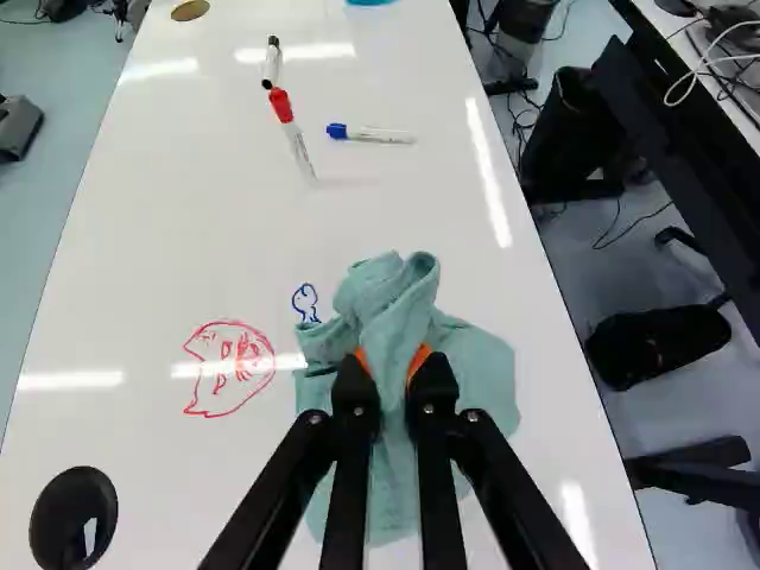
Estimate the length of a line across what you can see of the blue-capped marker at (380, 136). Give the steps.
Physical size ≈ 12.6 cm
Endpoints: (325, 130), (415, 140)
Apparent size = √((415 − 325)² + (140 − 130)²) = 91 px
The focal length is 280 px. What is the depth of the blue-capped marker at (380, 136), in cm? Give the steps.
Depth = focal length × physical size ÷ apparent size = 280 × 12.6 ÷ 91 = 38.8 cm
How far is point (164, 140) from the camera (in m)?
0.407
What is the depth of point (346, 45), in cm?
48.4
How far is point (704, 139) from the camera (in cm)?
47.2
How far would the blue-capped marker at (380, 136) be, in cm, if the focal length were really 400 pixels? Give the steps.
Depth = focal length × physical size ÷ apparent size = 400 × 12.6 ÷ 91 = 55.4 cm
